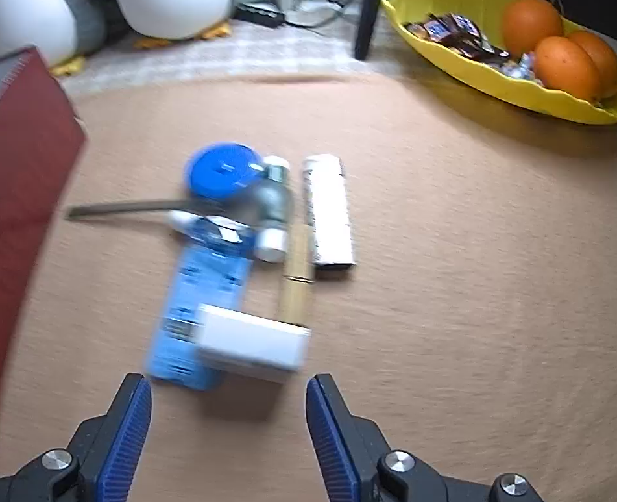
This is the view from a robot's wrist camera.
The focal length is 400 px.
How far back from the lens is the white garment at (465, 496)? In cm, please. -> Can't see any white garment
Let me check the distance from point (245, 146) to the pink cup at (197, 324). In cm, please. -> Not found
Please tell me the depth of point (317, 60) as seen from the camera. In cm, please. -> 34.4 cm
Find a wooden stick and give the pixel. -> (296, 284)
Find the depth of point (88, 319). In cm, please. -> 20.8 cm
